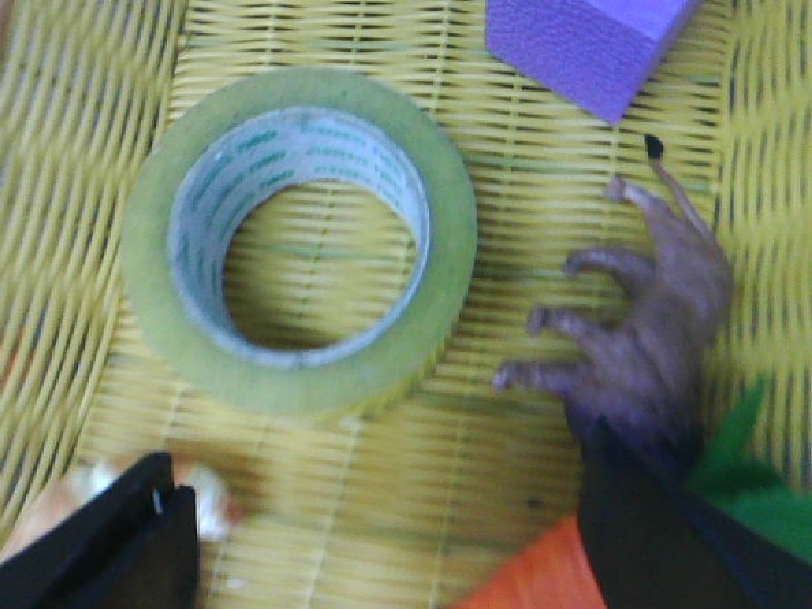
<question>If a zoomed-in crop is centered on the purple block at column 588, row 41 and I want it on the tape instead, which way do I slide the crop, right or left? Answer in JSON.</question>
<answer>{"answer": "left"}</answer>
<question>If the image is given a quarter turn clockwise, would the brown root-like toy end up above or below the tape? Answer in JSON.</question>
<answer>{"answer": "below"}</answer>
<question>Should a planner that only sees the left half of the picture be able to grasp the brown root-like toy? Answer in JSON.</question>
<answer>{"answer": "no"}</answer>
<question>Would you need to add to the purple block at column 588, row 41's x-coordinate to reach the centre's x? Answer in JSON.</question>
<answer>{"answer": "no"}</answer>
